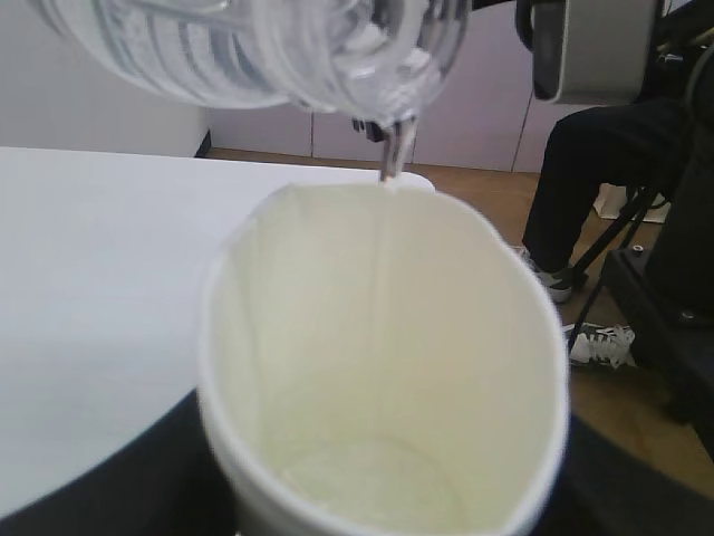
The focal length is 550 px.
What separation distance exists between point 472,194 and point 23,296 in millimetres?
1711

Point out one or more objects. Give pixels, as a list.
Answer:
- paper cup [385,370]
- little water [367,487]

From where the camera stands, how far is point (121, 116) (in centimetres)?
113.8

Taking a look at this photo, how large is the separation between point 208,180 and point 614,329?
113.3 cm

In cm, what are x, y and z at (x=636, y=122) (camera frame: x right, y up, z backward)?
(55.6, 25.4, -110.3)

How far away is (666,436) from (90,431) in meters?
1.21

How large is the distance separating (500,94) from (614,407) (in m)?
1.12

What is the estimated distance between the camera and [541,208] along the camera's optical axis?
1.30 metres

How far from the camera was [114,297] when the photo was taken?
344 mm

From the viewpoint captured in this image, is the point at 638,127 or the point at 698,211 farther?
the point at 638,127

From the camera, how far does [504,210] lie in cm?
185.5

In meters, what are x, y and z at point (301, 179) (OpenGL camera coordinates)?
(-0.049, 0.063, -0.489)

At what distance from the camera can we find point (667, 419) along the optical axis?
1186 mm

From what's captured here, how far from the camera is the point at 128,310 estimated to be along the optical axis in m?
0.34

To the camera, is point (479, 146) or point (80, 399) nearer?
point (80, 399)

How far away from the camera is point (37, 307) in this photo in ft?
1.09

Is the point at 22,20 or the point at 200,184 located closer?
the point at 200,184

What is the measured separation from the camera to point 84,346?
308 mm
